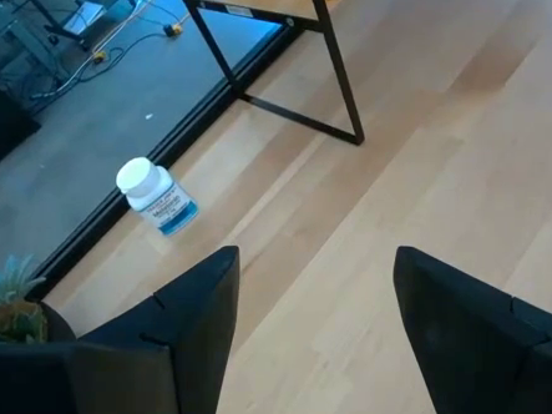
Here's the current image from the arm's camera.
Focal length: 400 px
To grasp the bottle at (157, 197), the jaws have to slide left.
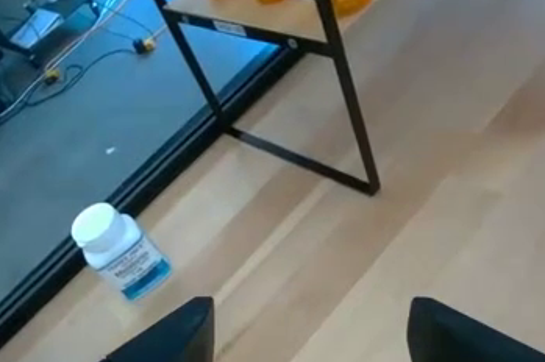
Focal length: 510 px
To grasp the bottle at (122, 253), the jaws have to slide left.
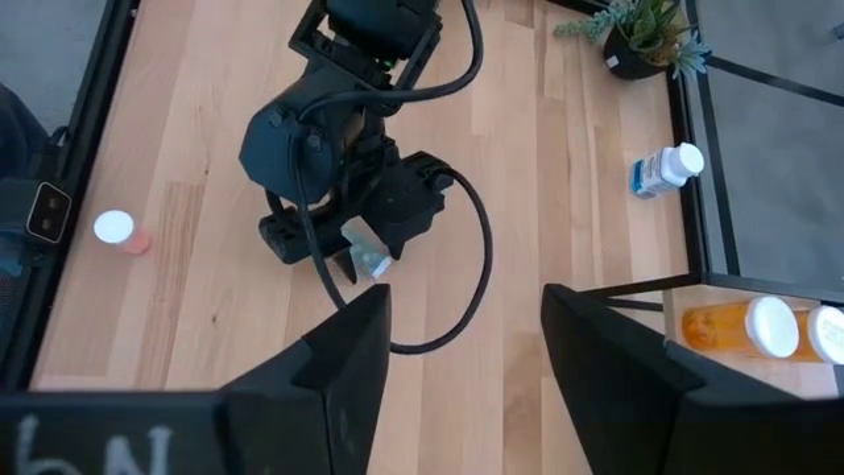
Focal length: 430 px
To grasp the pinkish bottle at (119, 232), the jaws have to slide left.
